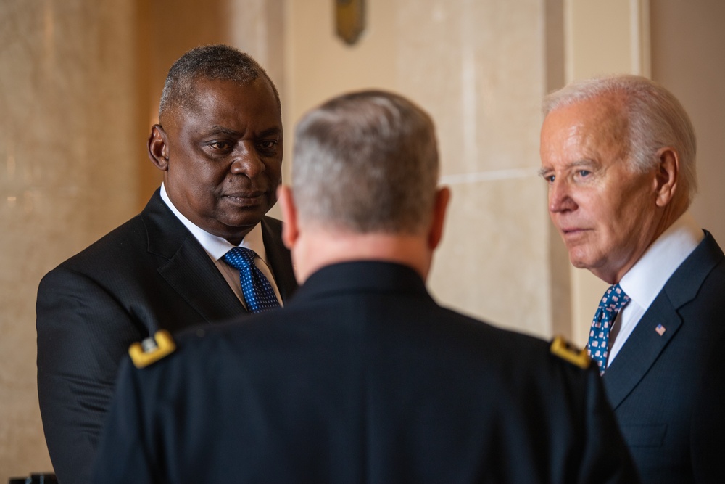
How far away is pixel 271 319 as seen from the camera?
1.43m

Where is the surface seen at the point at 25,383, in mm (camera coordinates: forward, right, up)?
(4645, -1801, -756)

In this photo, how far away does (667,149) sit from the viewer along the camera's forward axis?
2457mm

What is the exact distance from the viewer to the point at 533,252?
5219 millimetres

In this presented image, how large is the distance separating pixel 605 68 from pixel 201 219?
9.67 feet

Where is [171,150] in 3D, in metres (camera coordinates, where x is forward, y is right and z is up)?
(2.53, -0.56, 0.27)

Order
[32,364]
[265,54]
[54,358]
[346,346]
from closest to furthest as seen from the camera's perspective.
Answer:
[346,346] → [54,358] → [32,364] → [265,54]

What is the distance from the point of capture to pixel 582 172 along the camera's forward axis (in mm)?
2527

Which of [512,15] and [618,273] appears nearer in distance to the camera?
[618,273]

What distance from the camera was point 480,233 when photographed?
5.52 metres

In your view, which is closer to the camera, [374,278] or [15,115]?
[374,278]

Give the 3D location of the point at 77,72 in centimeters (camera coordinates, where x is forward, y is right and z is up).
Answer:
(504, -165, 98)

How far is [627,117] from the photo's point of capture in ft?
8.13

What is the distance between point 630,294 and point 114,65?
3.79 metres

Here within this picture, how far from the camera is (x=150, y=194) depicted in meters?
5.98

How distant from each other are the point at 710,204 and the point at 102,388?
3.17 m

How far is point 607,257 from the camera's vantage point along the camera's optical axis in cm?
247

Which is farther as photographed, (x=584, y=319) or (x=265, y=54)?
(x=265, y=54)

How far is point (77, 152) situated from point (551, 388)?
413 cm

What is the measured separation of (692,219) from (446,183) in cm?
317

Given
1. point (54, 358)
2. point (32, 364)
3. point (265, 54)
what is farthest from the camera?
point (265, 54)

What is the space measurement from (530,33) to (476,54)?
45 centimetres

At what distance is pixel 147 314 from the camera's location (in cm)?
227
